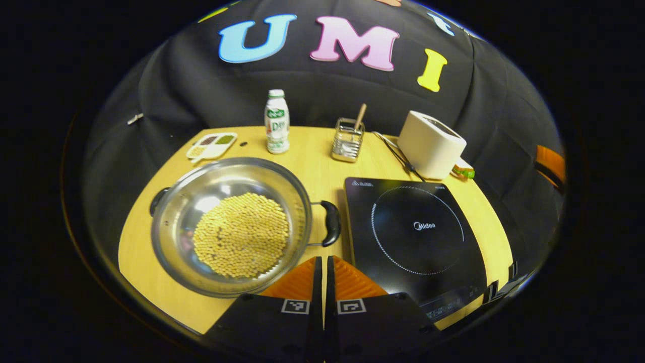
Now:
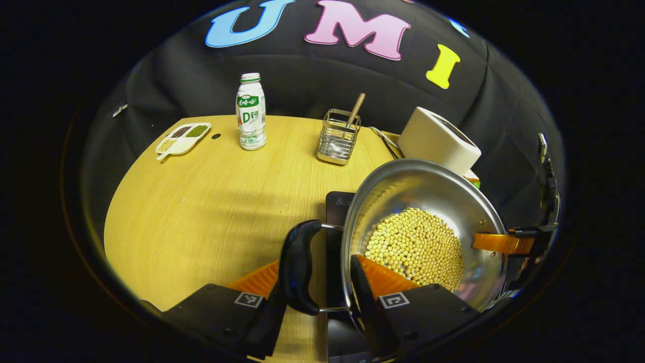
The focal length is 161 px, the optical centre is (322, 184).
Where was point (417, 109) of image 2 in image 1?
[410, 112]
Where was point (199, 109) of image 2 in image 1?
[221, 120]
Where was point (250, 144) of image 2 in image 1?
[277, 149]
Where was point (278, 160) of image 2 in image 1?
[302, 160]
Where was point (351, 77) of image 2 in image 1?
[353, 88]
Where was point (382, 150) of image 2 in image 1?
[385, 150]
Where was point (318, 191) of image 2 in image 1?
[336, 182]
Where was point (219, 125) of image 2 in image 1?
[244, 135]
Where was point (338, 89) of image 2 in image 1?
[343, 100]
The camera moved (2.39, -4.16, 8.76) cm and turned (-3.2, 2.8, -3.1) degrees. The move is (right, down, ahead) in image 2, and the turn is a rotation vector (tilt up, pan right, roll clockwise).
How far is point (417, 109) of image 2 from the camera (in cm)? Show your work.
In image 1: (410, 112)
Lens distortion: too large to triangulate
Depth: about 34.5 cm
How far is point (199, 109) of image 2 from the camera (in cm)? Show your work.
In image 1: (221, 120)
Lens distortion: too large to triangulate
Depth: about 43.5 cm
